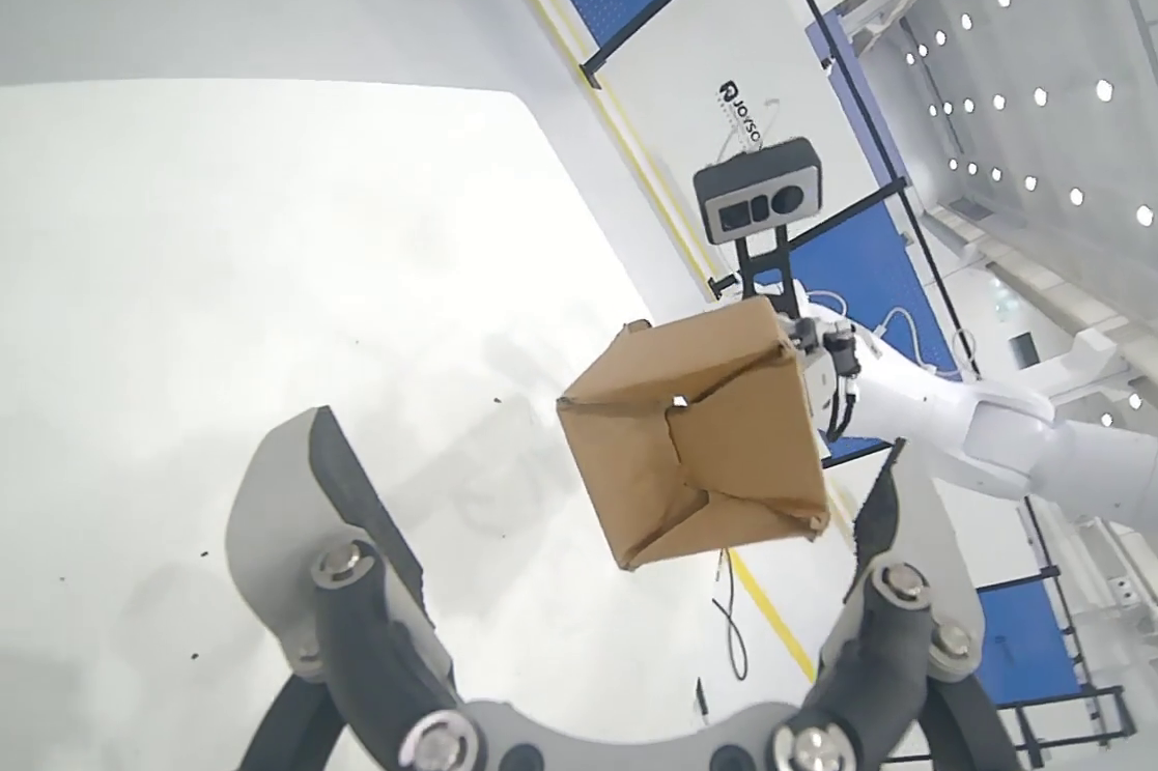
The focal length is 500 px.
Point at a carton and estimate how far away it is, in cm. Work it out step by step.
Pixel: (695, 439)
Endpoints: (576, 461), (810, 413)
Apparent span = √((810 − 576)² + (461 − 413)²) = 239 px
True span ≈ 8.7 cm
Distance = focal length × true span / apparent span = 500 × 8.7 / 239 = 18.2 cm
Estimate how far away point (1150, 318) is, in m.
4.591
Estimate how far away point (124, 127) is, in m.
0.226
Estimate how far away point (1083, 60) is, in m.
4.164
